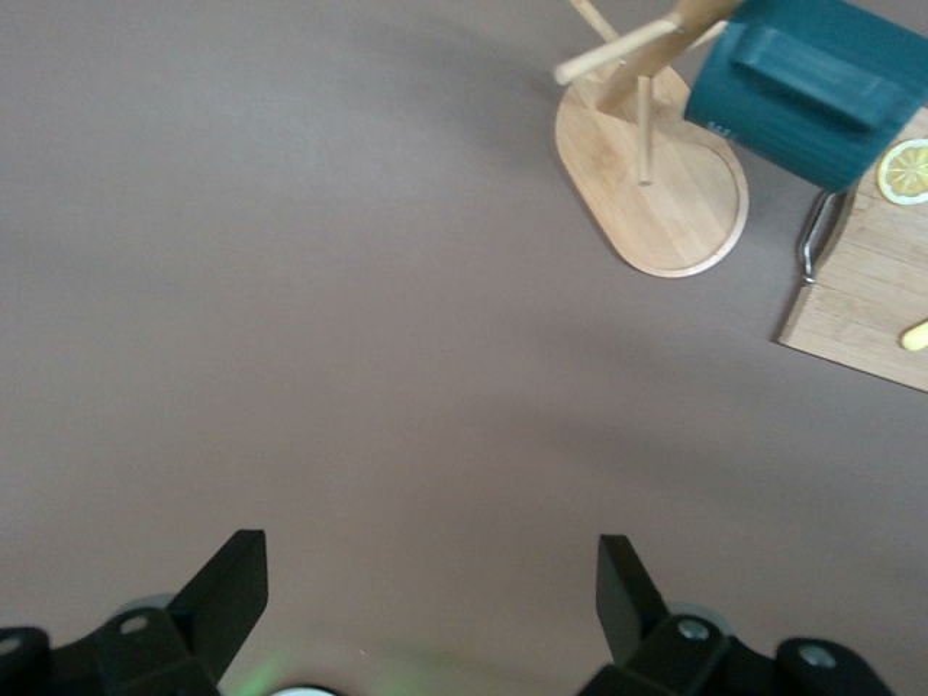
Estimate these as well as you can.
How much more must the gripper move forward for its fingers to be level with the dark teal cup seen at (814, 83)? 0.114 meters.
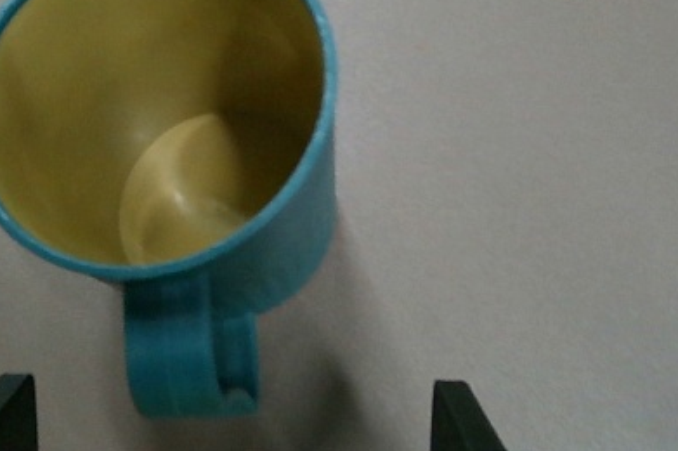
How much more must the gripper move forward for its fingers to be level with the cup seen at (146, 106)? 0.063 meters.
